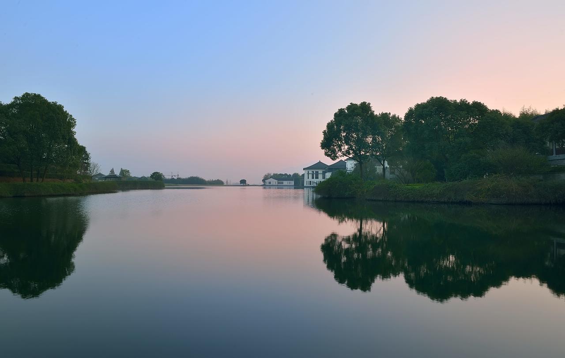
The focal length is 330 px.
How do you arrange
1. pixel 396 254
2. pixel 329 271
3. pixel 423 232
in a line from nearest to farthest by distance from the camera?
pixel 329 271
pixel 396 254
pixel 423 232

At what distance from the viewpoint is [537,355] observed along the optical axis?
451 centimetres

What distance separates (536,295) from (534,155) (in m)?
31.9

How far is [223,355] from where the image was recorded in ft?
14.3

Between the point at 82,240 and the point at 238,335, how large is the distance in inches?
414

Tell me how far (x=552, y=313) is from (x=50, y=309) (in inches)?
361

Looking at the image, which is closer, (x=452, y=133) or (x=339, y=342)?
(x=339, y=342)

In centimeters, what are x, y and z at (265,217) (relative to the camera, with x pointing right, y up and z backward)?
(-118, -257, -2194)

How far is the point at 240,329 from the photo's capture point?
517cm

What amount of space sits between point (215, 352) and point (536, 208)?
30.1 m

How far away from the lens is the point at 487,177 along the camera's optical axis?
3105cm

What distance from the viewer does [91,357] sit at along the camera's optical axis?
14.0 feet

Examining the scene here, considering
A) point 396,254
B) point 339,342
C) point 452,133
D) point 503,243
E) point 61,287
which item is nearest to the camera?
point 339,342

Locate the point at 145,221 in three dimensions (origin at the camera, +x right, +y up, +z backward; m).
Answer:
(-7.88, -2.45, -18.70)

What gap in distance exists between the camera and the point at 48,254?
1005 cm

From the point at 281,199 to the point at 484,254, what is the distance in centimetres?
3531

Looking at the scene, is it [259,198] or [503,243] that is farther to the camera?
[259,198]

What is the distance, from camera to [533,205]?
2867 cm

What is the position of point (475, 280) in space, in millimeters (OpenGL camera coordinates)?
(4619, -2439, -7801)

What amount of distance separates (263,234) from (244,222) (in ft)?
14.9

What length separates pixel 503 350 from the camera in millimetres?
4590

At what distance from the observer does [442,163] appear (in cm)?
4125

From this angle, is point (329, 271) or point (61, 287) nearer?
point (61, 287)
